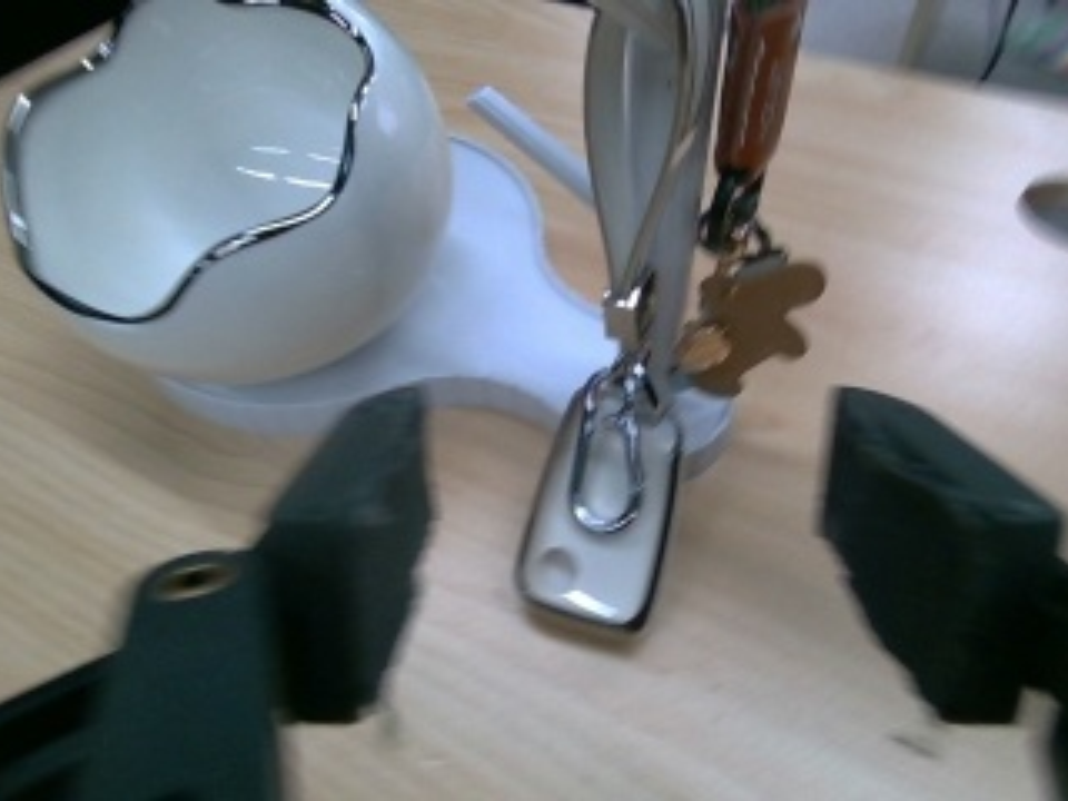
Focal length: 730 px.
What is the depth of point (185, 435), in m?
0.26
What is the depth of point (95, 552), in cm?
22.9
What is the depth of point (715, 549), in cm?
22.1
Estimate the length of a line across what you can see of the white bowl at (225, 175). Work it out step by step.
Physical span ≈ 13.5 cm
Opposite edges: (5, 191), (448, 191)
Span in the image = 448 - 5 = 443 px
